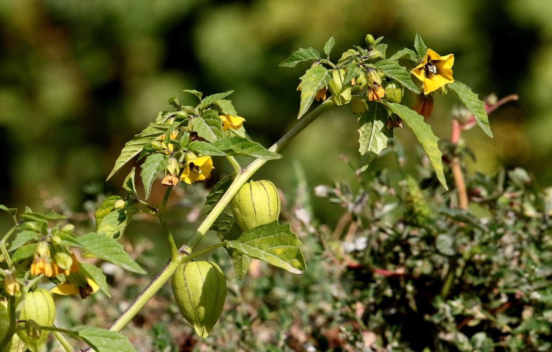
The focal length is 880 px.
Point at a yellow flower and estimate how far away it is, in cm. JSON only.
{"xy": [76, 289], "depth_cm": 34.4}
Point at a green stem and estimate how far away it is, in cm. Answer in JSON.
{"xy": [250, 173], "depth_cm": 36.9}
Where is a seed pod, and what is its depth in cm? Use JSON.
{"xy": [200, 294], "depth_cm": 34.9}
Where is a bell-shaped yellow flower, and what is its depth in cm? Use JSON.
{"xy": [434, 71], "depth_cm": 36.9}
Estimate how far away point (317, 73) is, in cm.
35.4
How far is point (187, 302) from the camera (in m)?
0.35
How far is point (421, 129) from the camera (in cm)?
35.2
